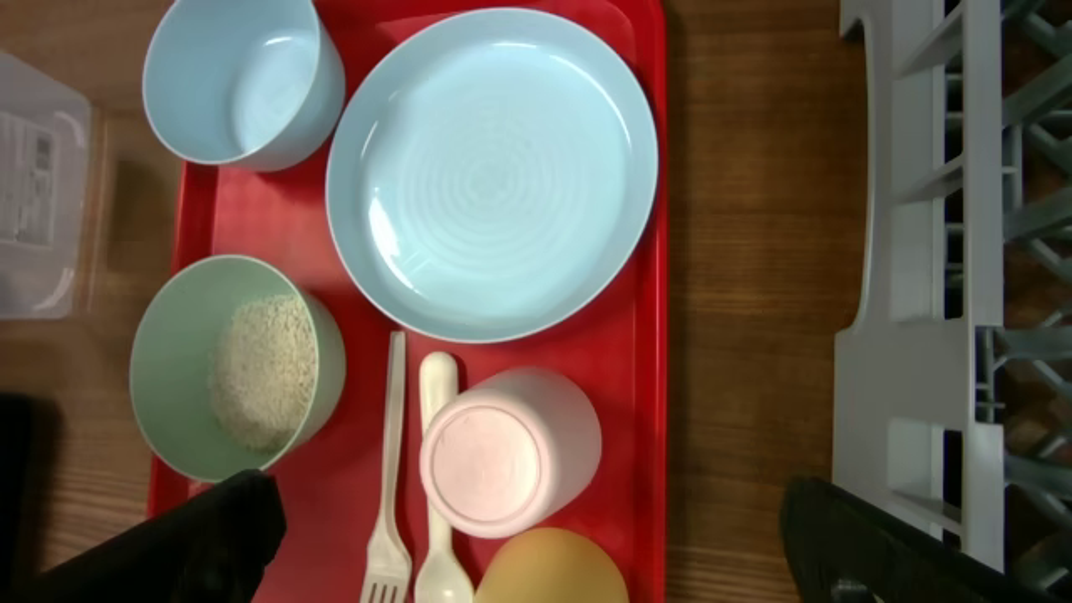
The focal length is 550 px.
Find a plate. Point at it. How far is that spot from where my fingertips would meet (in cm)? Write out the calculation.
Where the fingertips would meet: at (529, 499), depth ≈ 9.5 cm
Plate: at (493, 164), depth ≈ 31.1 cm
Ahead = object depth - fingertip depth = 31.1 - 9.5 = 21.6 cm
Right of the fingertips ≈ -2.1 cm
Down from the fingertips ≈ -11.2 cm
Straight-line distance = sqrt(ahead^2 + right^2 + down^2) = sqrt(21.6^2 + (-2.1)^2 + (-11.2)^2) = 24.4 cm
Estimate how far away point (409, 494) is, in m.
0.30
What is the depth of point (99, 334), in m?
0.37
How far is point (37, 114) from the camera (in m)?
0.35
